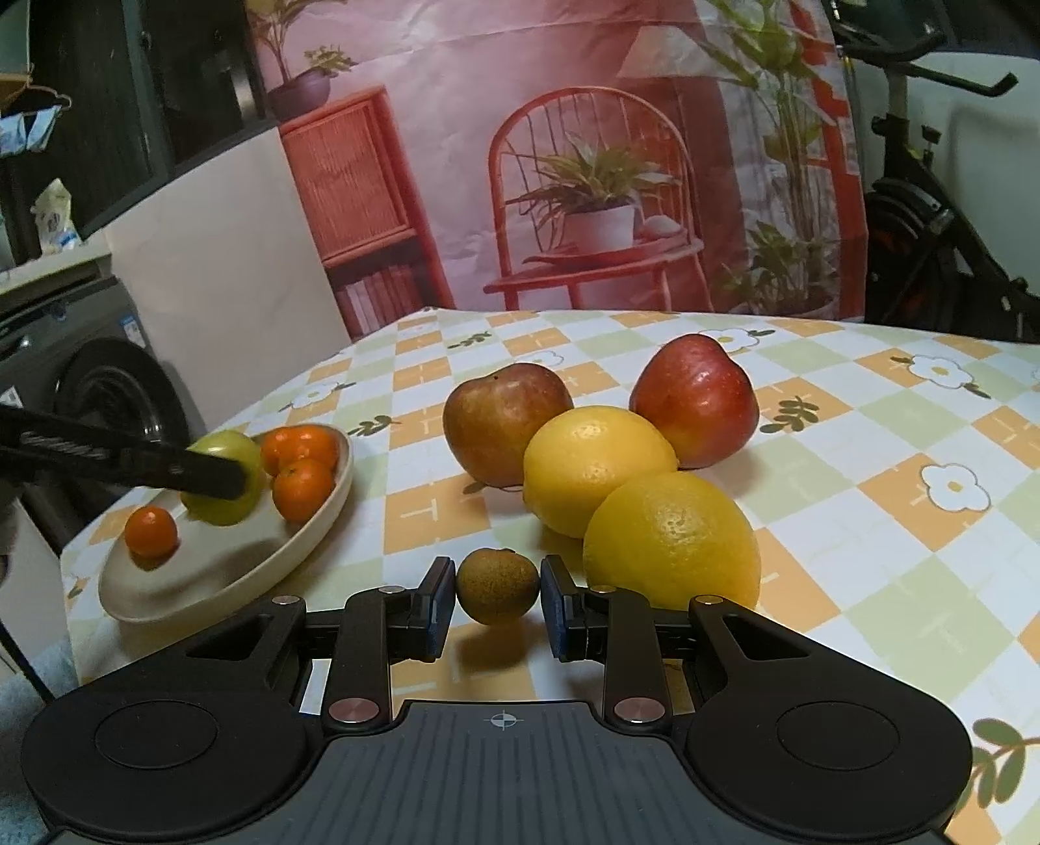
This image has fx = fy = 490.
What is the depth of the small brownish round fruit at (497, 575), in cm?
14.4
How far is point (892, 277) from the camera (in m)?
0.878
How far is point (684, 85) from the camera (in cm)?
69.7
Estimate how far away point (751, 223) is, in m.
0.851
